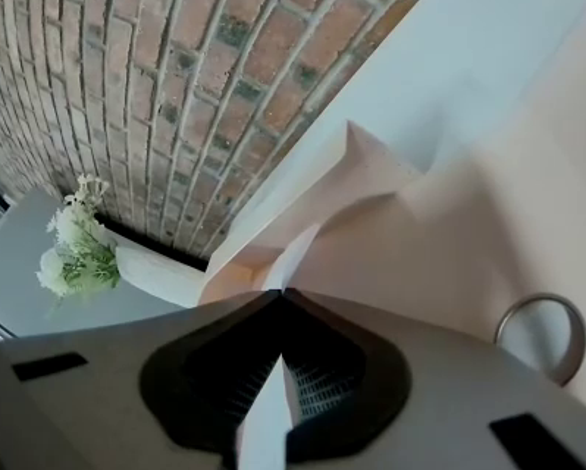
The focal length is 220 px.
Q: Now determine: the spot at pixel x=197, y=85 or the spot at pixel x=384, y=132, which is farther from the camera? Answer in a sentence.
A: The spot at pixel x=197, y=85 lies farther out.
Q: Give me the direct distance from the spot at pixel x=197, y=85 to the spot at pixel x=480, y=260. Tell me briefly.
A: Approximately 0.395 m.
Q: Which has the larger depth value, the spot at pixel x=480, y=260 or the spot at pixel x=187, y=122? Answer in a sentence.
A: My answer is the spot at pixel x=187, y=122.
Q: i need the depth for the spot at pixel x=244, y=165
Answer in a sentence.
A: Its depth is about 0.430 m.
Q: Quick one: the spot at pixel x=363, y=119 nearer the lens than the spot at pixel x=88, y=235? Answer yes or no.
A: Yes.
Q: How far would I have to move to get from the spot at pixel x=384, y=132 to the spot at pixel x=88, y=235 in a straight line? Tell me briefly.
A: Around 0.438 m.
Q: Can you estimate how far the spot at pixel x=244, y=165 is from the spot at pixel x=187, y=122? Tell me briefly.
A: About 0.141 m.
